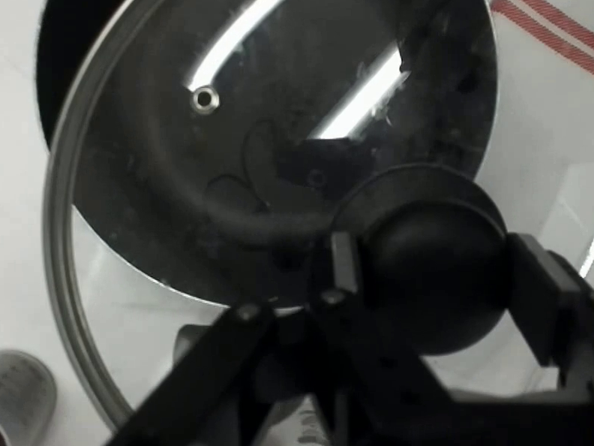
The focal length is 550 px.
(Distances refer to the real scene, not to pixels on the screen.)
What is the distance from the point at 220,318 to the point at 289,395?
23 mm

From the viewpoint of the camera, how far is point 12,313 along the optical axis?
43.6 centimetres

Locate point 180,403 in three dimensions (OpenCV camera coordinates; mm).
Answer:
(-20, 31, 96)

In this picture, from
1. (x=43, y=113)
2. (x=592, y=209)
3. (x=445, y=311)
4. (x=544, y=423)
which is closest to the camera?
(x=544, y=423)

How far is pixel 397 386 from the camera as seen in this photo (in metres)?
0.092

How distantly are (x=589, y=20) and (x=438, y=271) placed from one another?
12.70 inches

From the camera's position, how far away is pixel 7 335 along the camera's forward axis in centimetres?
43.9

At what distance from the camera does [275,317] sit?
0.392 ft

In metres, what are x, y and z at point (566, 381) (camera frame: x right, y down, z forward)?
(0.057, 0.034, 0.115)

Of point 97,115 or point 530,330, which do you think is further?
point 97,115

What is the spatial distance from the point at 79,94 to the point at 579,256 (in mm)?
375

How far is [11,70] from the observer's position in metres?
0.398

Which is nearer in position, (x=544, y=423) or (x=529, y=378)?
(x=544, y=423)

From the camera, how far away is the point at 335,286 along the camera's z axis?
0.433 ft

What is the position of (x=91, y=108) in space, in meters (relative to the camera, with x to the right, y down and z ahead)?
(-0.073, -0.041, 0.201)

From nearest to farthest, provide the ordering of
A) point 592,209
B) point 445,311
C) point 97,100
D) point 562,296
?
point 562,296 < point 445,311 < point 97,100 < point 592,209

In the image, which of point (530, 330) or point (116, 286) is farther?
point (116, 286)

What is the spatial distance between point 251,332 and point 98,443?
40.5 cm

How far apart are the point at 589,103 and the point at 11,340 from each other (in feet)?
1.549

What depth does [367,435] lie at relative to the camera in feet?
0.301

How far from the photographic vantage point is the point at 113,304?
431mm

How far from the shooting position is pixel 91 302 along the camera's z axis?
43.1cm

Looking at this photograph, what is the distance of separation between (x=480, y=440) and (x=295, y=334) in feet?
0.168
